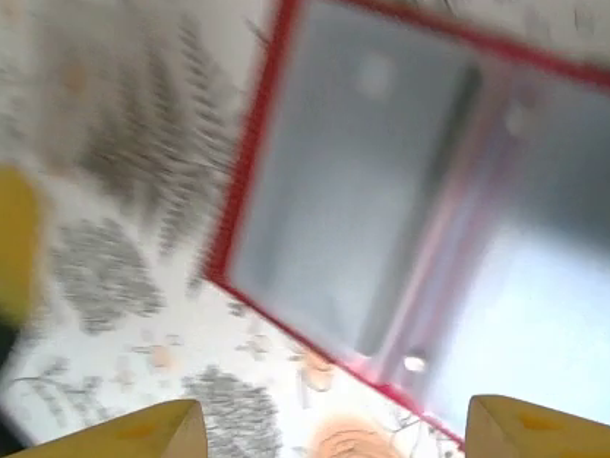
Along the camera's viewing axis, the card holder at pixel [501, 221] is fourteen centimetres out.
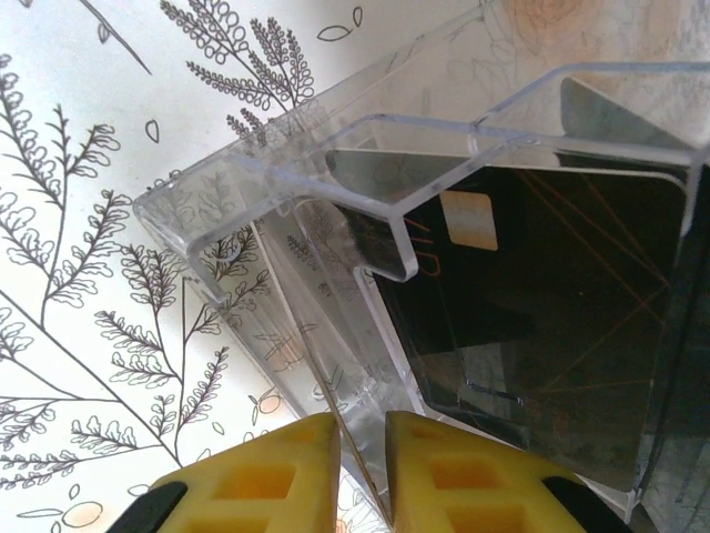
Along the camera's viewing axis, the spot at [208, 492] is six centimetres out.
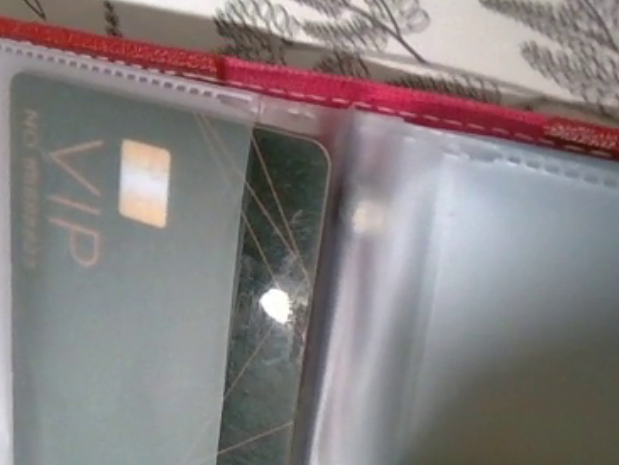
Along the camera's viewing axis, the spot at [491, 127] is eight centimetres out.
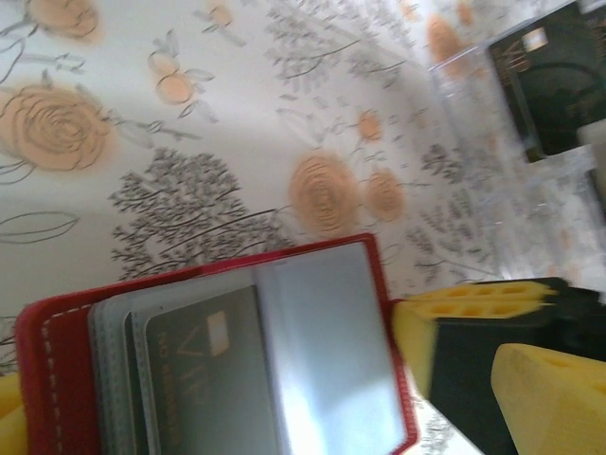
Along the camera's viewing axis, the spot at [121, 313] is ten centimetres out.
